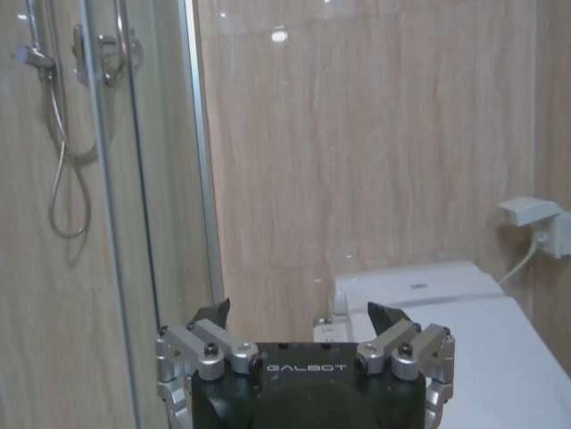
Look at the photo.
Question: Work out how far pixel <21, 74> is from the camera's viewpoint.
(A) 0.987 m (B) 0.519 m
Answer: A

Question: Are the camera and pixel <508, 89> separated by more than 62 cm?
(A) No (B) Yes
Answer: B

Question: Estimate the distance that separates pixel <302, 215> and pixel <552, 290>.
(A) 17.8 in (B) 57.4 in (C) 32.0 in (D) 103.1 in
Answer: C

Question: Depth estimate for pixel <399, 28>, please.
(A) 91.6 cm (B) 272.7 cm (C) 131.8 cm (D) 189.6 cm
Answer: A

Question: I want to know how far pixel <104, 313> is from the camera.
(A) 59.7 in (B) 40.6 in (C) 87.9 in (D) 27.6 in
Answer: B

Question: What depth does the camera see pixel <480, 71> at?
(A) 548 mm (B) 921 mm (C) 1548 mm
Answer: B

